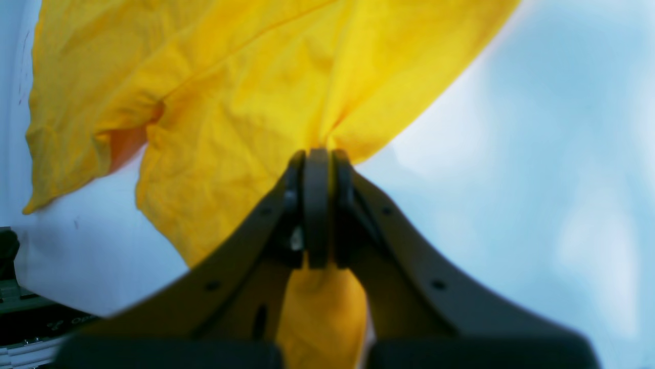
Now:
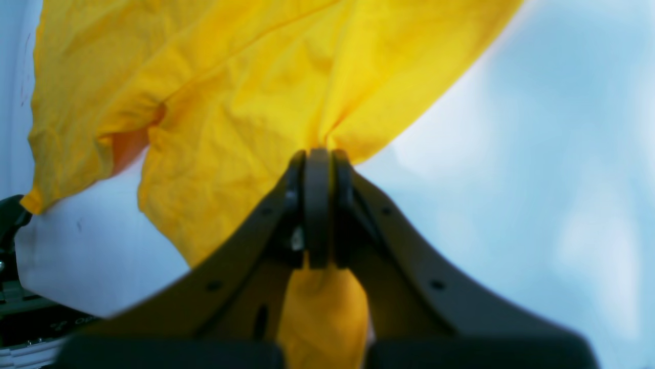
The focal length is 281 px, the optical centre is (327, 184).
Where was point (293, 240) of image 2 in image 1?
on the gripper
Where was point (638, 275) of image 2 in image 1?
[637, 272]
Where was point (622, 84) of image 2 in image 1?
[621, 81]
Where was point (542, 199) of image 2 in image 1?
[541, 196]
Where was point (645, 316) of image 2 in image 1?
[644, 313]
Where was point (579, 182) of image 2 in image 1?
[578, 179]
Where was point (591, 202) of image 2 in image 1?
[590, 199]
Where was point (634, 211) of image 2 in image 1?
[633, 208]
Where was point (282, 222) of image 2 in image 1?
on the gripper
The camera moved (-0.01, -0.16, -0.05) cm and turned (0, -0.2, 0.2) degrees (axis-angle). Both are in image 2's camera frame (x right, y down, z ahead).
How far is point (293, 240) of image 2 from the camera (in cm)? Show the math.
Match in image 1: it moves with the camera, so can't triangulate
Depth by eye ~ 8.9 cm
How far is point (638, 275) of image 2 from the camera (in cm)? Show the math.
Match in image 1: (637, 272)
Lens distortion: too large to triangulate
Depth by eye ~ 9.6 cm
